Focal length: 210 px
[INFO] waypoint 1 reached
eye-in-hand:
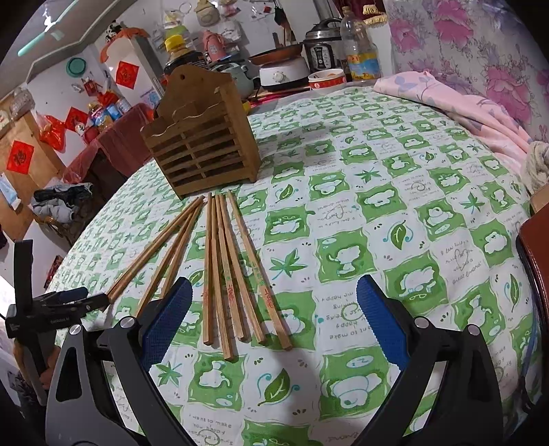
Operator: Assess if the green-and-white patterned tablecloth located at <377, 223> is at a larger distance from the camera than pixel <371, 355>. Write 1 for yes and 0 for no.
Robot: 1
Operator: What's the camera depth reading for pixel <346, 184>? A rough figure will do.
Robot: Its depth is about 9 in.
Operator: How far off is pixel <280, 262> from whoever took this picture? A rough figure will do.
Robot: It's about 7 in away.
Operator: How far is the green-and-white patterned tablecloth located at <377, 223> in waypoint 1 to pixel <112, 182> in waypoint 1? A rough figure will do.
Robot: About 96 in.
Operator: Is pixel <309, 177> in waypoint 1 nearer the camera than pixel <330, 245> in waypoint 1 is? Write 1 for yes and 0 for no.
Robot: 0
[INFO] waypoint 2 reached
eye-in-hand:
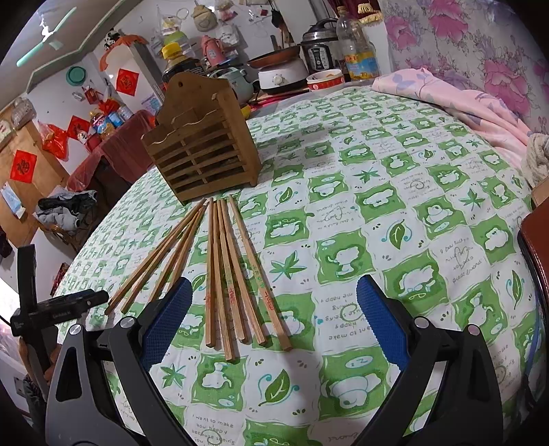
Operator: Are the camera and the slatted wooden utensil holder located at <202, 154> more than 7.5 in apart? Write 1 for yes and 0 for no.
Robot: 1
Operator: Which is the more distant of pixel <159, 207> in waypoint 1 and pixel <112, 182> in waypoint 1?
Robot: Pixel <112, 182> in waypoint 1.
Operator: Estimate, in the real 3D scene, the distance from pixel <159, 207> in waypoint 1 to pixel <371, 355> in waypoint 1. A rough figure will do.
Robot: I get 15 in.
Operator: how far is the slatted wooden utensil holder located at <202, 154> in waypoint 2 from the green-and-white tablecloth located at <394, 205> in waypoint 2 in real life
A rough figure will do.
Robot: Around 10 in, point to point.
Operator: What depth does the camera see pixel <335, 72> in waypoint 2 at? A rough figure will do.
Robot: Looks like 21 in.
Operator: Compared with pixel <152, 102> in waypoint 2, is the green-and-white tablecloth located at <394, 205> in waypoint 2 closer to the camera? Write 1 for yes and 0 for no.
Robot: 1
